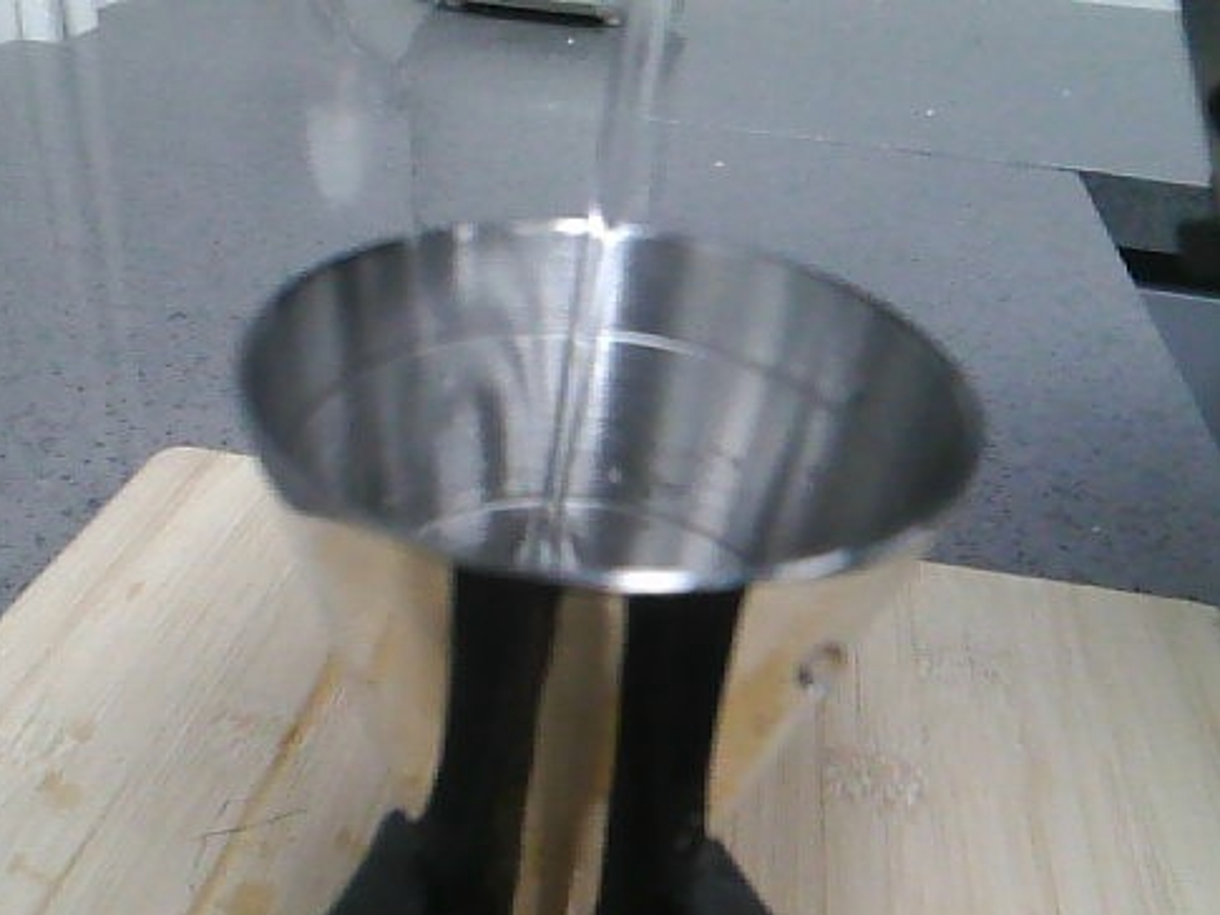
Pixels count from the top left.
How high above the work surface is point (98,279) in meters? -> 0.000 metres.
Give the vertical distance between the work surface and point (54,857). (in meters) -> 0.019 metres.
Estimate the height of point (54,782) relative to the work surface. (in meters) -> 0.019 metres.
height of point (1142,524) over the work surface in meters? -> 0.000 metres.
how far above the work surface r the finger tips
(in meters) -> 0.097 metres.
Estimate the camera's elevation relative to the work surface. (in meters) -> 0.189 metres.
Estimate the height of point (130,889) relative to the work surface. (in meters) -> 0.019 metres.
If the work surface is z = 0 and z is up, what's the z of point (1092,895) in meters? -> 0.020 metres.
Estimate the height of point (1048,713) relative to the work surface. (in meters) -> 0.020 metres.
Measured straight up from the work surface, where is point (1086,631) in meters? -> 0.019 metres.
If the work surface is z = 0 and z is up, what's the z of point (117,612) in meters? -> 0.019 metres.
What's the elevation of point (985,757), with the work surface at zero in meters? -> 0.019 metres.
